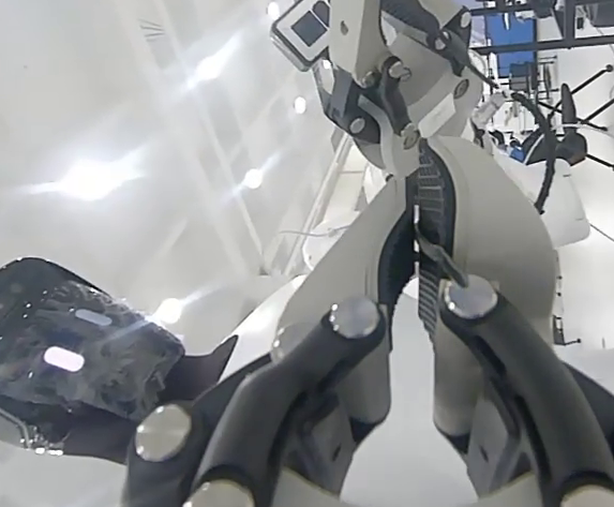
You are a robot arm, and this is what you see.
The actual distance between the spot at pixel (103, 119) and the spot at pixel (20, 199) is close to 2.9 feet.
Between the spot at pixel (49, 505) and the spot at pixel (20, 199), the nearer to the camera turns out to be the spot at pixel (20, 199).
Measured from the camera, the spot at pixel (103, 119) is 13.9 feet away.
Of the spot at pixel (49, 103) and the spot at pixel (211, 90), the one sitting further away is the spot at pixel (211, 90).
From the camera's viewpoint, the farther of the spot at pixel (71, 58) and the spot at pixel (44, 398) is the spot at pixel (71, 58).
Straight-line distance, the spot at pixel (44, 398) to the spot at pixel (49, 505): 15.2 feet.
